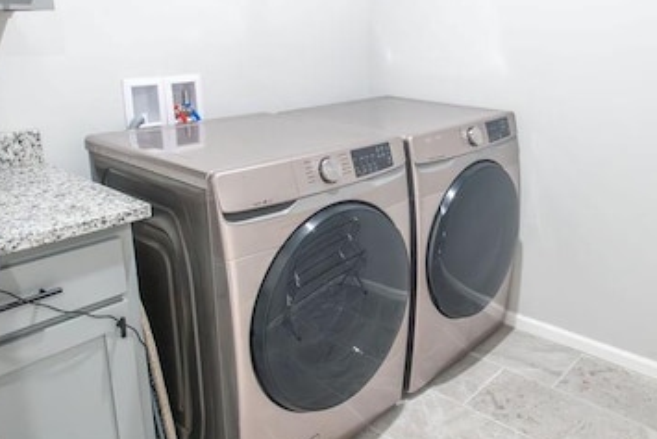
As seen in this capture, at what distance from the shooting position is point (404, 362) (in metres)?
1.89

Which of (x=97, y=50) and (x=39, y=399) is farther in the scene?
(x=97, y=50)

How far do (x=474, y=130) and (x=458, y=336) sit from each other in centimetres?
77

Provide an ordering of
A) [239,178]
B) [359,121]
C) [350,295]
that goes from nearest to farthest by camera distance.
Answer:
[239,178] → [350,295] → [359,121]

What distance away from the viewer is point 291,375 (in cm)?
148

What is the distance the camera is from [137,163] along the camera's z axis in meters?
1.50

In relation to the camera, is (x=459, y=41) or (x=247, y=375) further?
(x=459, y=41)

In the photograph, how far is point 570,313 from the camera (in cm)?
219

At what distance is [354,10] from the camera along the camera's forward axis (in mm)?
2467

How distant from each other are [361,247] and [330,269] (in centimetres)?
12

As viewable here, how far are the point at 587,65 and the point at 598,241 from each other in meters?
0.65

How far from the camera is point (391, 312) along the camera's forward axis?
170cm

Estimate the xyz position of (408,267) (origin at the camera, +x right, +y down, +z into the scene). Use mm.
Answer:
(250, 145, 1720)

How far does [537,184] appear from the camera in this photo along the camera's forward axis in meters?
2.14

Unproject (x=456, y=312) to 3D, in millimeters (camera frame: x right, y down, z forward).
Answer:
(460, 326, 1989)

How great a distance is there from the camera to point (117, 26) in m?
1.81

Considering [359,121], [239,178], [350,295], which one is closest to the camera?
[239,178]

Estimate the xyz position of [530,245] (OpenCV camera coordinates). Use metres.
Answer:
(0.83, 0.11, 2.25)

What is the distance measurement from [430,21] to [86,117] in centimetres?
137

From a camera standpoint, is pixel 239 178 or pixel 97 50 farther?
pixel 97 50

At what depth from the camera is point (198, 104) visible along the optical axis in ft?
6.70

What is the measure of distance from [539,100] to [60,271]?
1659mm

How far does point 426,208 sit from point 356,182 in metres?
0.33
